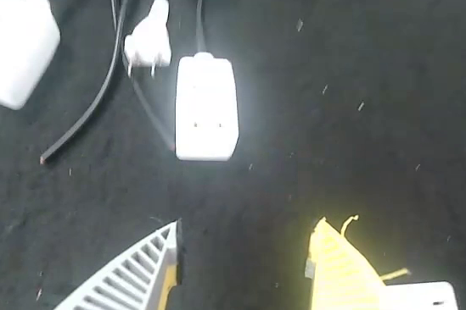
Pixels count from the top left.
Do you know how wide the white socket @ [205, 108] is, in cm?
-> 3.0 centimetres.
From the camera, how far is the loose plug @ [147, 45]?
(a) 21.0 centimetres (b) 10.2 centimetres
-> a
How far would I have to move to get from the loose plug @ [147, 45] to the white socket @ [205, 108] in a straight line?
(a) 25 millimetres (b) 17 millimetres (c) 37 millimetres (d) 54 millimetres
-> d
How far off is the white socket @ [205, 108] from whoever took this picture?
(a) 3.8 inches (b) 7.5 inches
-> b
